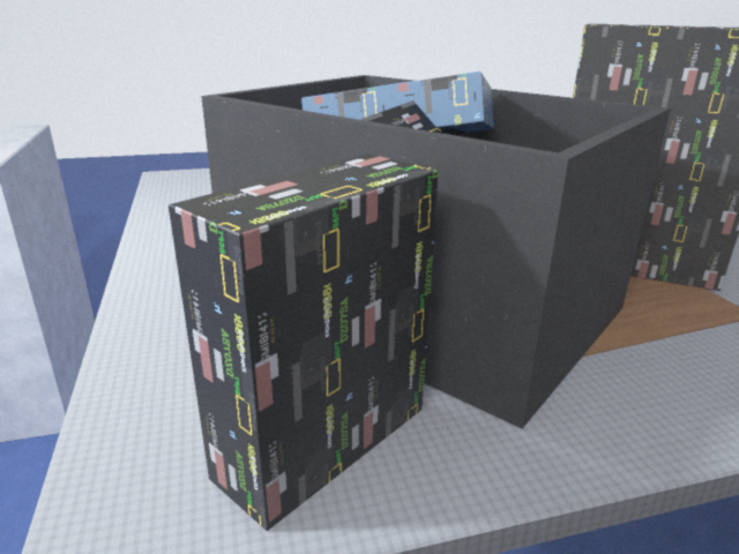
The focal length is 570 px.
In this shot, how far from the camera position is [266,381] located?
32.1 cm

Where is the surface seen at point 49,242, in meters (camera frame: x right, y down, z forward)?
(-0.969, -0.103, 1.708)

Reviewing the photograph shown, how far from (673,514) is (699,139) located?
4.012 feet

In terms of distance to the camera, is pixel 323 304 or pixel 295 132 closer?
pixel 323 304

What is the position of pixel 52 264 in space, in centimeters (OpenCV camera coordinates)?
(-96.4, -3.7, 171.9)

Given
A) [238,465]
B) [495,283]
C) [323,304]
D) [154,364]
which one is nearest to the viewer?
[323,304]

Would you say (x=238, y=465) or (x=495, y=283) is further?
(x=495, y=283)

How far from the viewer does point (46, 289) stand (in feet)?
5.382

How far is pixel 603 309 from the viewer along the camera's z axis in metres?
0.562

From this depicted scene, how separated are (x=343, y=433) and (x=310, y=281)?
13.2cm

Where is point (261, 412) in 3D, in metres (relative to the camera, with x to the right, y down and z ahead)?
(-0.062, 0.078, 0.327)

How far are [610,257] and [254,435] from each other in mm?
364

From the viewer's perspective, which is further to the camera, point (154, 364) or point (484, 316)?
point (154, 364)

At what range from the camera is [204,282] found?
0.314 metres

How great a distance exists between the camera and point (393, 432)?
451 mm

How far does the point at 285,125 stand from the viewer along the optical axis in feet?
1.668

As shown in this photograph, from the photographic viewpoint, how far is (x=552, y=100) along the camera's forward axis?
23.57 inches

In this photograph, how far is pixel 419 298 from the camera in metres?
0.419

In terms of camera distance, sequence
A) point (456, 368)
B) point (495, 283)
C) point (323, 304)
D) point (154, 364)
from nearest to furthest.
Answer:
1. point (323, 304)
2. point (495, 283)
3. point (456, 368)
4. point (154, 364)

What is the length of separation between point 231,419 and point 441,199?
0.219 m

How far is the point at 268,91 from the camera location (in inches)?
24.49

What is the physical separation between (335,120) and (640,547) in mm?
1389

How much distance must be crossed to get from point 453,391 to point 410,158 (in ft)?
0.664
